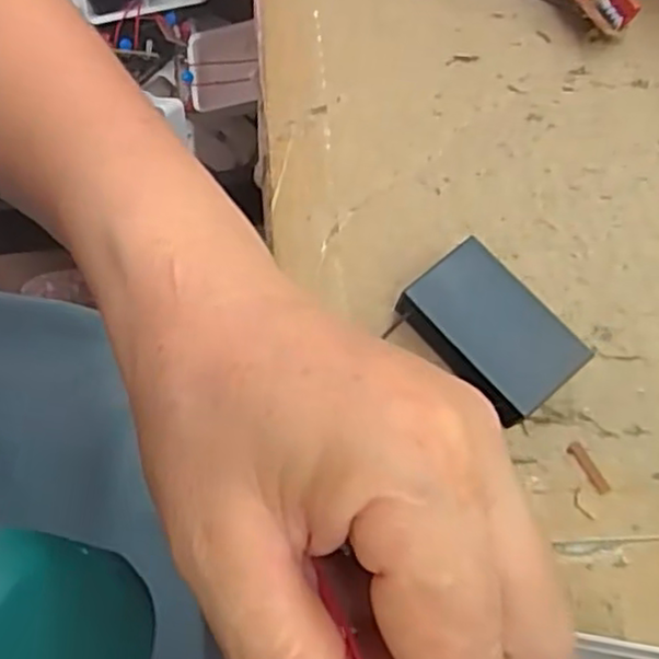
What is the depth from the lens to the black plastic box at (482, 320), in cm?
21.5
